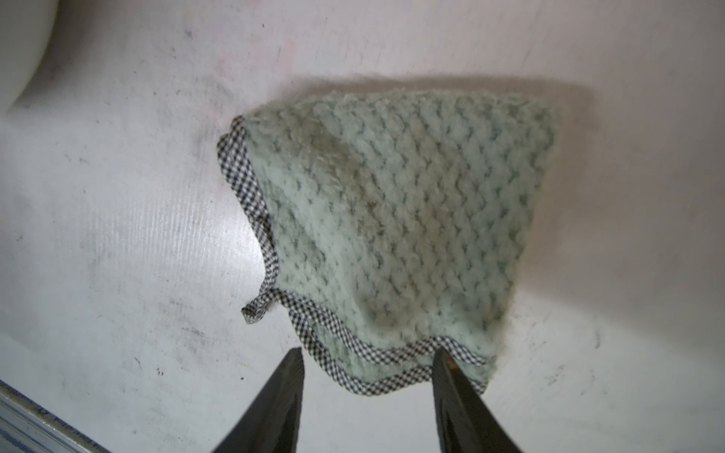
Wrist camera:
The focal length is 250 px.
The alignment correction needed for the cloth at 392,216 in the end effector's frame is 11 mm to the right and 46 mm up.
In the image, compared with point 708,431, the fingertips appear higher.
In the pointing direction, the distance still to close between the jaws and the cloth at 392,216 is 28 mm.
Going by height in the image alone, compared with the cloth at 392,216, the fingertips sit lower.
